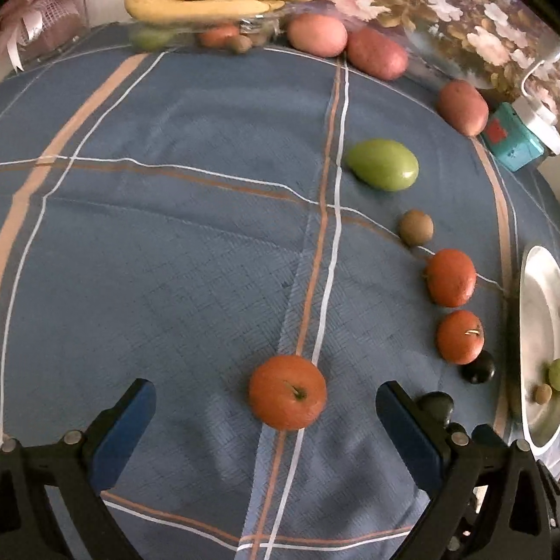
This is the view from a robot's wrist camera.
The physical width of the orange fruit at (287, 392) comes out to 3.5 cm.
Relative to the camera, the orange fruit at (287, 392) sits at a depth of 10.6 cm.
